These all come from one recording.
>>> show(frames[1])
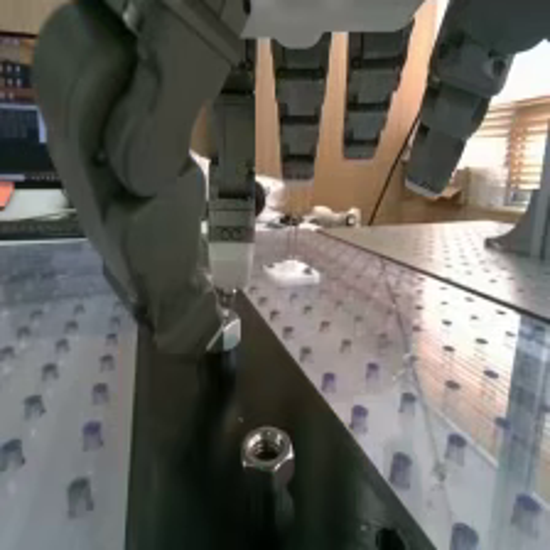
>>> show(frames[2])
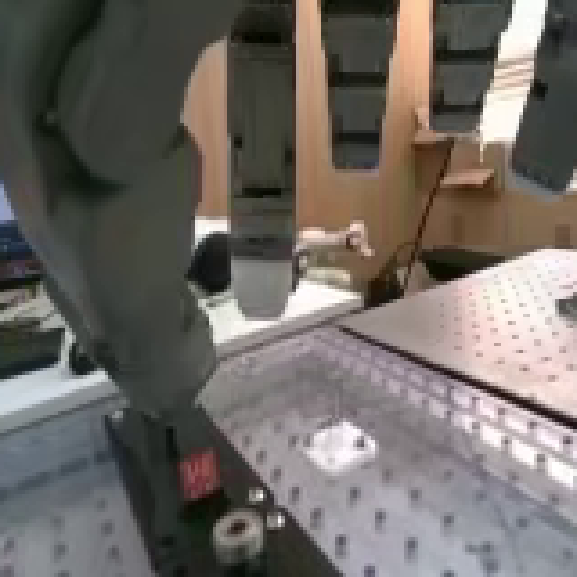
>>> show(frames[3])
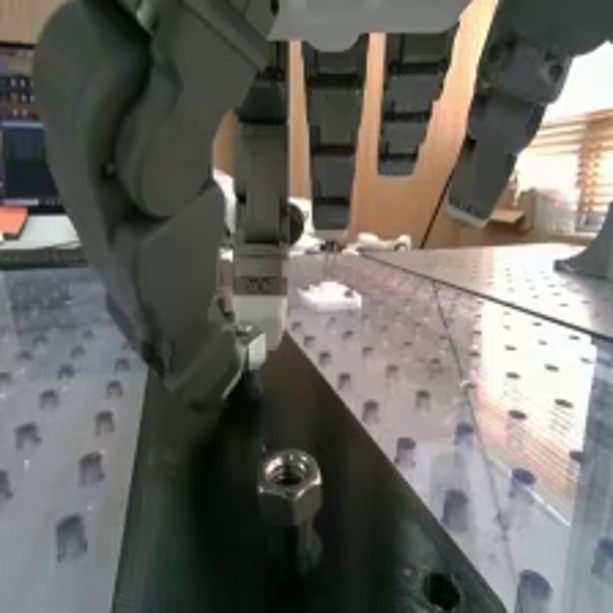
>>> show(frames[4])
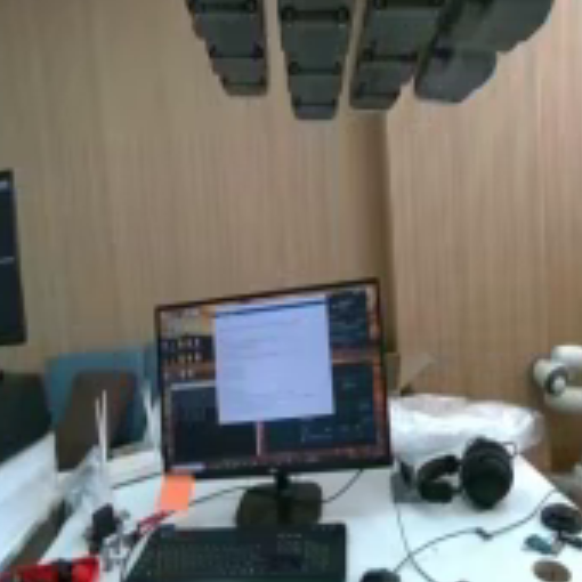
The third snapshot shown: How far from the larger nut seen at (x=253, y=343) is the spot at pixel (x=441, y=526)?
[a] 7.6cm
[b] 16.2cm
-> a
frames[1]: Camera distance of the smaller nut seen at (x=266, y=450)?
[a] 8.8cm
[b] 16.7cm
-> a
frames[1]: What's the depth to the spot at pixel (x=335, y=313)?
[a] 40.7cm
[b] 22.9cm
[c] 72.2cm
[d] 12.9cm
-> b
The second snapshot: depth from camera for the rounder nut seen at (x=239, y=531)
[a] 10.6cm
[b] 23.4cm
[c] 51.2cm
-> b
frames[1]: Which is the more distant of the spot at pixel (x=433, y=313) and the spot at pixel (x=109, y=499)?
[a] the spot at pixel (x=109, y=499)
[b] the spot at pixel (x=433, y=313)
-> b
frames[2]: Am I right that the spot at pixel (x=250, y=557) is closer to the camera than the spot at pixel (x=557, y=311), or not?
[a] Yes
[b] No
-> a
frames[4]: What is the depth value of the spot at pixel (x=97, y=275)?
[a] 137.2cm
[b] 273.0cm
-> b
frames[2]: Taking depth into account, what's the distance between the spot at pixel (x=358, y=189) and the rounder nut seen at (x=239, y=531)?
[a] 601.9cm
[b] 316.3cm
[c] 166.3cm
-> b
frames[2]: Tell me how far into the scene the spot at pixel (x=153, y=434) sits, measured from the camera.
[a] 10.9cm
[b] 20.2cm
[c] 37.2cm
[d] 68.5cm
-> c
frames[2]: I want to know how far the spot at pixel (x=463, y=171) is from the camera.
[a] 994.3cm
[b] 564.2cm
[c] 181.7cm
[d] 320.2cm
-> d
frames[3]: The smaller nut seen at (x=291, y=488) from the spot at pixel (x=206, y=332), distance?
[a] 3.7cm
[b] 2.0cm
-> a
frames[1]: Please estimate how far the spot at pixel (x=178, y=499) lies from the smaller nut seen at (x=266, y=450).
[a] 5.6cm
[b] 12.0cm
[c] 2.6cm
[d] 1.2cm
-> c
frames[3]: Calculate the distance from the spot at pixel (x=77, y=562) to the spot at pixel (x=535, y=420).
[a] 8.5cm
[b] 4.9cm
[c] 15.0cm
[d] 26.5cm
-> c
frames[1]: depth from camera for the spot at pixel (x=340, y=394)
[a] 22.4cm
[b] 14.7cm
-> b
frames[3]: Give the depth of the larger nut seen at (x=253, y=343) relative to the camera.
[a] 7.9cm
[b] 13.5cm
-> b
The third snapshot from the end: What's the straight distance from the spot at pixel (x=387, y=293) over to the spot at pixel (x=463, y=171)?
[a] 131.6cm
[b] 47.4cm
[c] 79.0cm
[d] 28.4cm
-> c
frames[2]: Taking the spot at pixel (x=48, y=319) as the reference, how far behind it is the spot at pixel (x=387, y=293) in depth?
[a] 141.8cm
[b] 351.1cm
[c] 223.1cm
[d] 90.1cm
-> c
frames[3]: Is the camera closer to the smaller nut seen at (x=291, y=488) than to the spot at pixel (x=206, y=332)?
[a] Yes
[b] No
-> a
